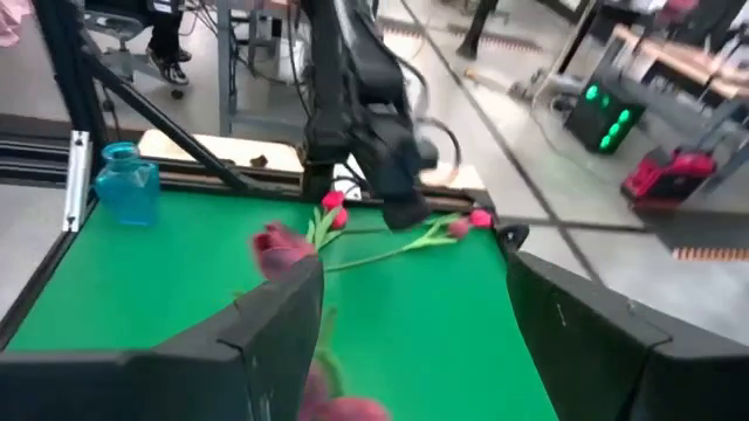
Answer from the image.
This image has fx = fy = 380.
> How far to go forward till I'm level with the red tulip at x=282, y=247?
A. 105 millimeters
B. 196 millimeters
A
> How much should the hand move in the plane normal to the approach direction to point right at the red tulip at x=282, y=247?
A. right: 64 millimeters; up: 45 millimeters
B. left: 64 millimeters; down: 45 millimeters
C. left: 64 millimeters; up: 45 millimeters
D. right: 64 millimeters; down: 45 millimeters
B
